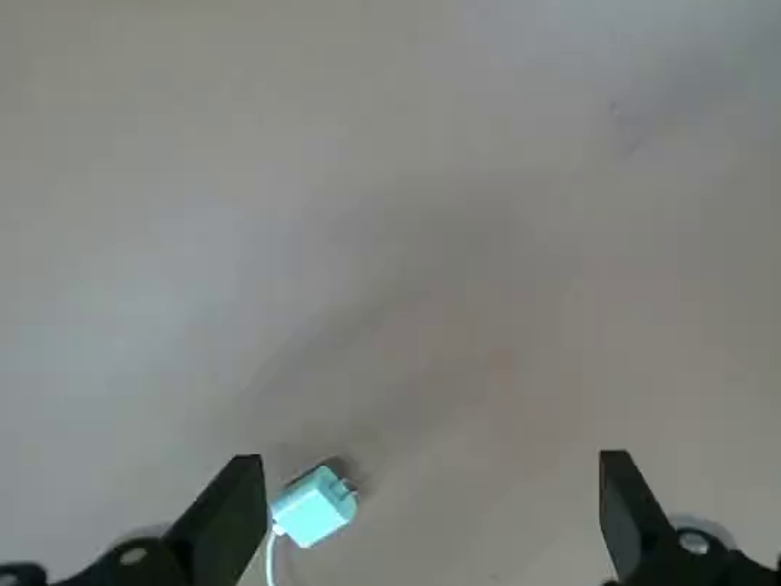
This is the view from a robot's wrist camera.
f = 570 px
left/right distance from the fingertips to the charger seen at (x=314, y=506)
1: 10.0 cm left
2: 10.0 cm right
1
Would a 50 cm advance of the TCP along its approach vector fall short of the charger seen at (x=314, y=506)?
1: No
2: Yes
1
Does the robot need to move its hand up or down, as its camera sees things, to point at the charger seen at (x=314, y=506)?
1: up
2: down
2
